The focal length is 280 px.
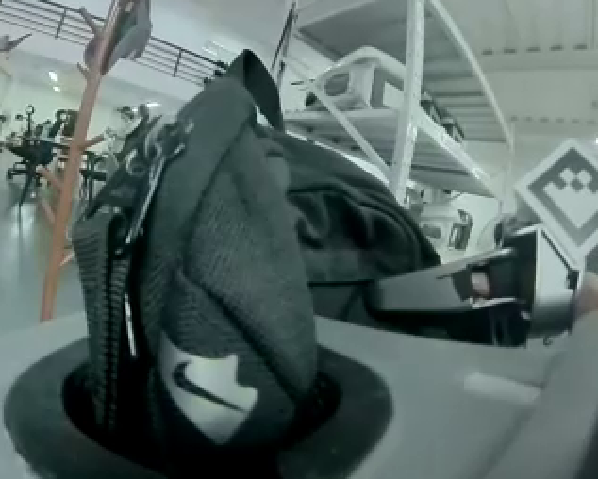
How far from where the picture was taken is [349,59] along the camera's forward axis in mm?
857

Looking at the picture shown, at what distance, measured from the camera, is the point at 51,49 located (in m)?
3.213

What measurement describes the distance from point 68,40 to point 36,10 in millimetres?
981

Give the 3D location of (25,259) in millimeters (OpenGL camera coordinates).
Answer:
(-1641, -240, -1270)

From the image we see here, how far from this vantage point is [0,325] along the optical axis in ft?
2.575

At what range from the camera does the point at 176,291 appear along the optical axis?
0.211ft

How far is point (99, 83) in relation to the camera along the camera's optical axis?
47.8 cm

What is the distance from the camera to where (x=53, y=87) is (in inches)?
139.96

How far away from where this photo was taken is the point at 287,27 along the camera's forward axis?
101.6cm

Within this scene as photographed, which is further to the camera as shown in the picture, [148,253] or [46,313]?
[46,313]

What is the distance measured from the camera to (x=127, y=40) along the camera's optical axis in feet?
1.518

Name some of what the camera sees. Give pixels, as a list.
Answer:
- black backpack (242, 232)

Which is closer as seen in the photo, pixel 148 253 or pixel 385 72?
pixel 148 253

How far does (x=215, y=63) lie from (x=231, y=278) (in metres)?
7.016

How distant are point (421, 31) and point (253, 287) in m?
0.918

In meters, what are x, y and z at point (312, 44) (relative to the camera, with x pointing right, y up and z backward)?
(0.115, 0.860, -1.132)

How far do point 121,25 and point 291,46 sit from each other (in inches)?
31.05

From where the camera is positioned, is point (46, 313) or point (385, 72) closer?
point (46, 313)
